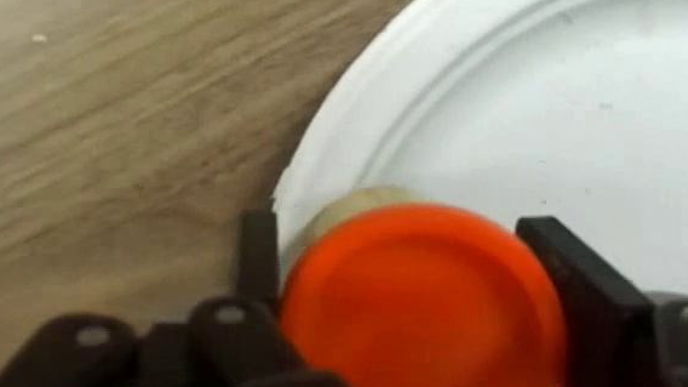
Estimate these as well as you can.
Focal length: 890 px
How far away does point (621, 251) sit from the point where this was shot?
9.5 in
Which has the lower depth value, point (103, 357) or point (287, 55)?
Point (103, 357)
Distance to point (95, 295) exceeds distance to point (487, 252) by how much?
2.6 in
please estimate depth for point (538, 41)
8.7 in
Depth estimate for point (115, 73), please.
8.2 in
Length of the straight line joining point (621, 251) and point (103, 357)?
6.5 in
